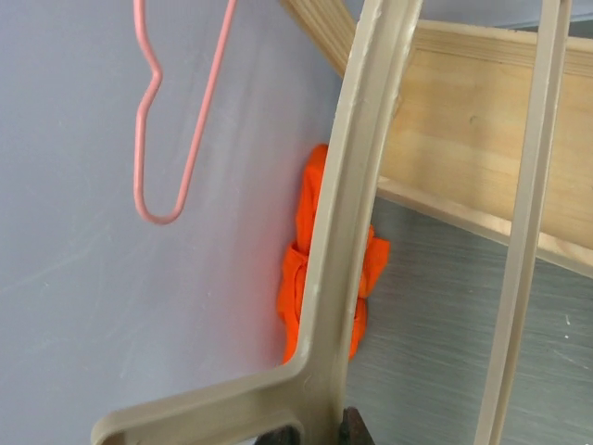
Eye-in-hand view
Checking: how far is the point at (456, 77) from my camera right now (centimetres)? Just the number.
43.9
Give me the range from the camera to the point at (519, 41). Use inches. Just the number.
15.4
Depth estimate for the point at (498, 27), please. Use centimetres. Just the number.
42.7
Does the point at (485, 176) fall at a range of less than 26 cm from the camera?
nope
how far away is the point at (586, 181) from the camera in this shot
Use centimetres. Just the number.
38.4
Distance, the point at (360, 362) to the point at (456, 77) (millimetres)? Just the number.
367
